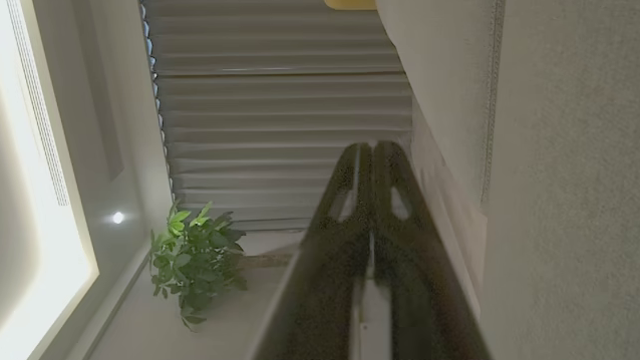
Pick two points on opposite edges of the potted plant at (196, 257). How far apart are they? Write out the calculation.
Actual size ≈ 72.4 cm
Edge pixels: (155, 289), (234, 228)
Apparent size = √((234 − 155)² + (289 − 228)²) = 100 px
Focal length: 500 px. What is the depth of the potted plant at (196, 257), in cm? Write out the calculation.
Distance = focal length × actual size / apparent size = 500 × 72.4 / 100 = 362.0 cm
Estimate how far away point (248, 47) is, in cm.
370.1
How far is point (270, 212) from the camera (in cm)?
424.6
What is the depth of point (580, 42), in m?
0.252
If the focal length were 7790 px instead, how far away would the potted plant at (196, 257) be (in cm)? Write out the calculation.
Distance = focal length × actual size / apparent size = 7790 × 72.4 / 100 = 5640.0 cm
